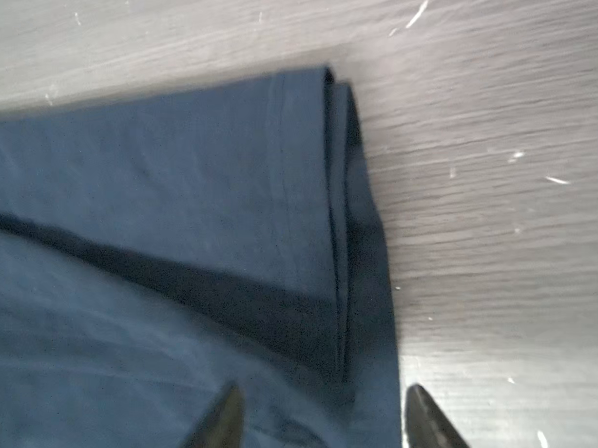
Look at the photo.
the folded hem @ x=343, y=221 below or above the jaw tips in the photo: above
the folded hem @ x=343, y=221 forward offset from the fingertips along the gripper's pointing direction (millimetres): 66
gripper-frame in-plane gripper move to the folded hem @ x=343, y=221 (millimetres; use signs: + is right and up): 6, 18
